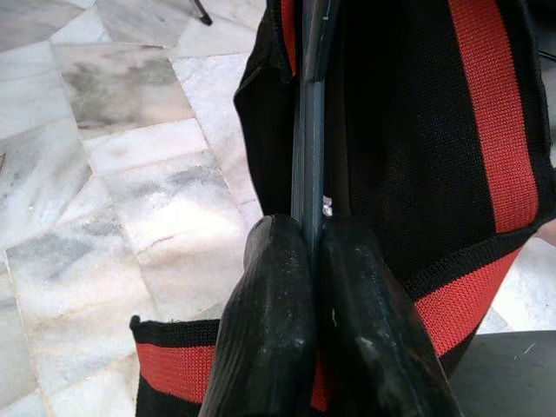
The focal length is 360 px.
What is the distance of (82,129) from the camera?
0.989 metres

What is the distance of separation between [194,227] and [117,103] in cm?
45.9

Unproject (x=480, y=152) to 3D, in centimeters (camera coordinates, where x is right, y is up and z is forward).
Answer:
(5.8, 1.6, 10.0)

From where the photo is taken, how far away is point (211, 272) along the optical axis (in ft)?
2.833

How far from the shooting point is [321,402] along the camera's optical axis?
6.4 centimetres

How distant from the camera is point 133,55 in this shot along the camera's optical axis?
43.53 inches

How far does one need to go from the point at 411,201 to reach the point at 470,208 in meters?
0.017

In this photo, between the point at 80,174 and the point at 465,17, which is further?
the point at 80,174

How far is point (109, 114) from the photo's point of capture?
3.332ft

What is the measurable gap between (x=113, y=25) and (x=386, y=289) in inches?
54.05

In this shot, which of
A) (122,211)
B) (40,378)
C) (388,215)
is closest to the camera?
(388,215)

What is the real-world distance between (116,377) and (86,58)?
93.2cm

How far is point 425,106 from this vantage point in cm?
10.8

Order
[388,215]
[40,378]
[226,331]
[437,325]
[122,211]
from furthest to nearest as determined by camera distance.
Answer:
1. [122,211]
2. [40,378]
3. [388,215]
4. [437,325]
5. [226,331]

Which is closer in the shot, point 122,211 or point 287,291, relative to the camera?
point 287,291

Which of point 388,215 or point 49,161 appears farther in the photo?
point 49,161

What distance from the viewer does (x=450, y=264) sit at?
0.298 ft

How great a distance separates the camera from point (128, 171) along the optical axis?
3.124 feet

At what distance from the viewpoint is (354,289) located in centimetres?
6.1

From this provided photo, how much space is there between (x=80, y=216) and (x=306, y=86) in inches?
37.56

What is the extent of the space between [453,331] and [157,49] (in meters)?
1.250

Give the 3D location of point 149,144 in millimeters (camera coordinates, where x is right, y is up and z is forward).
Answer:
(-370, 178, 989)

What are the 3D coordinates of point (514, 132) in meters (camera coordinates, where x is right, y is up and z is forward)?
(0.066, 0.021, 0.098)
